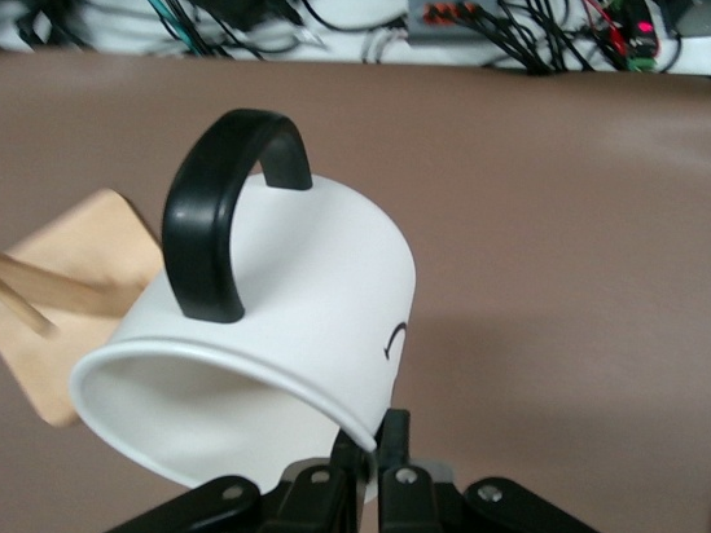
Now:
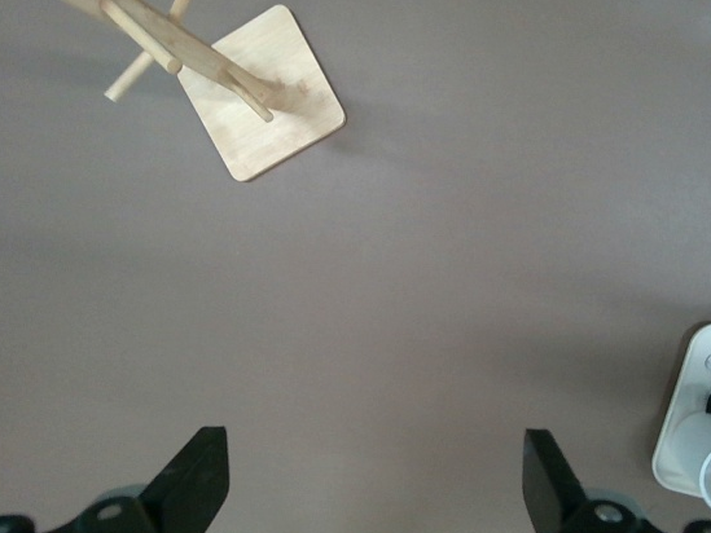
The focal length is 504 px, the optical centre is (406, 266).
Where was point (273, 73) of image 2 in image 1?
[103, 271]
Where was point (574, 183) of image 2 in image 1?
[512, 344]
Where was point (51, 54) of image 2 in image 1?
out of view
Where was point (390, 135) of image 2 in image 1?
hidden
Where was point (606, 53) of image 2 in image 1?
[509, 190]
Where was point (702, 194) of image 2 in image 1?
[668, 329]
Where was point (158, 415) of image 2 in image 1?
out of view
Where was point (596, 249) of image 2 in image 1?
[563, 425]
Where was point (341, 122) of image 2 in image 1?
hidden
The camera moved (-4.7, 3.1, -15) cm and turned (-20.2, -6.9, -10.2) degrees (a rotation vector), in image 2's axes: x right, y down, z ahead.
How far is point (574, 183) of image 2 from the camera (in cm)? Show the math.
In image 1: (512, 344)
Lens distortion: small
Without the rotation = (512, 344) rotated by (20.2, 6.9, 10.2) degrees = (578, 189)
Disparity in y = 189 - 183 = 6 px, too small to triangulate
Depth ~ 60.3 cm
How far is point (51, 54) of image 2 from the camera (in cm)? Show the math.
In image 1: out of view, so can't triangulate
Depth ~ 63.3 cm
